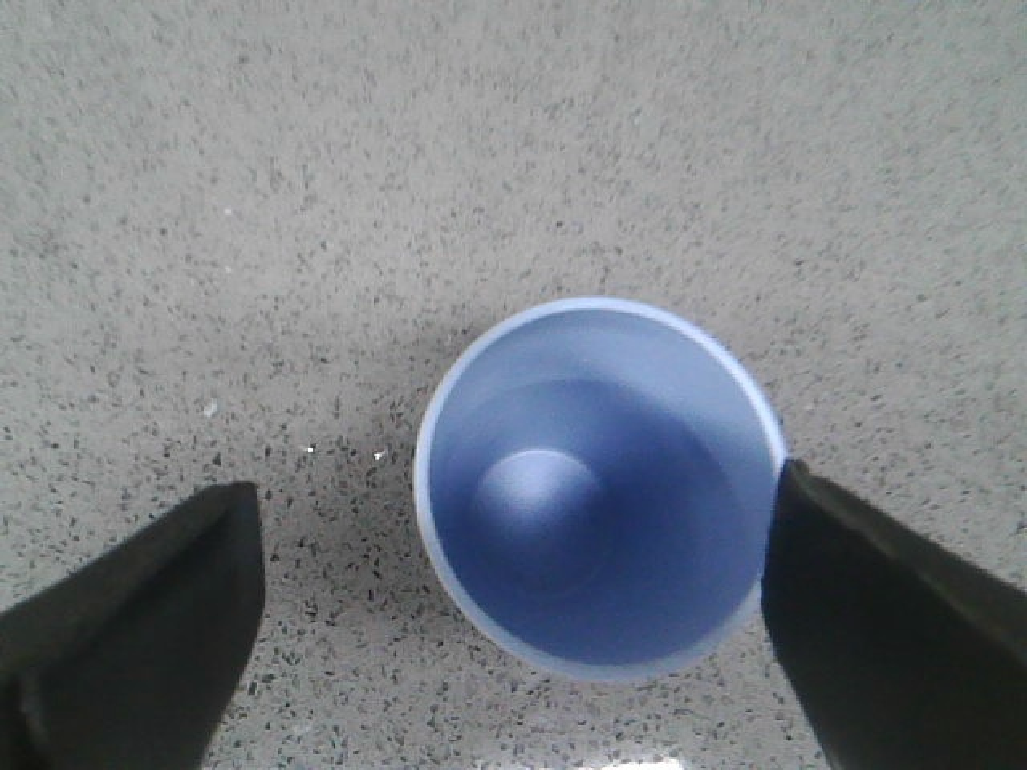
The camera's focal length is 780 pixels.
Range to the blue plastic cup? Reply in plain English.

About 26.7 centimetres.

